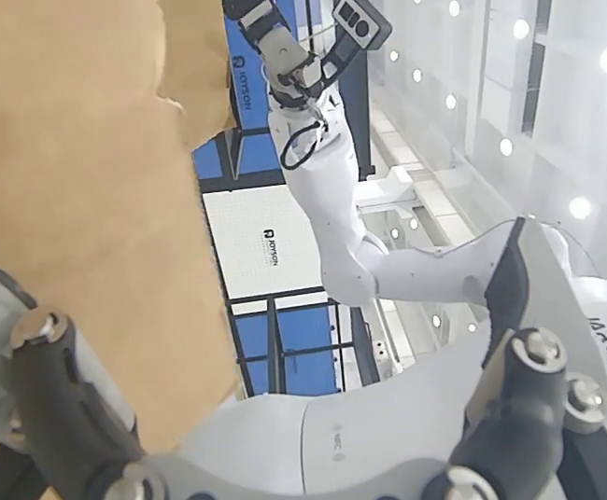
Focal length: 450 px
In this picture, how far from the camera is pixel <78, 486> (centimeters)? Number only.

6.7

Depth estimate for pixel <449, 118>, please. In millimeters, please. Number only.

6286

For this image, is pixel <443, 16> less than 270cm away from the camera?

no

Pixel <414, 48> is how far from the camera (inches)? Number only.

252.5

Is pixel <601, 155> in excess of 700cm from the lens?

no

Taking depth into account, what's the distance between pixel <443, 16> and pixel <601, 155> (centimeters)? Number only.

282.6

